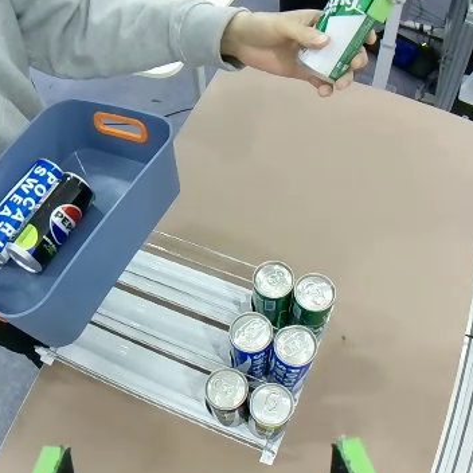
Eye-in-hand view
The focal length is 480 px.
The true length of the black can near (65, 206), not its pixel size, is 11.9 centimetres.
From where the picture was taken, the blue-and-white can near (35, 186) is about 53.8 centimetres away.
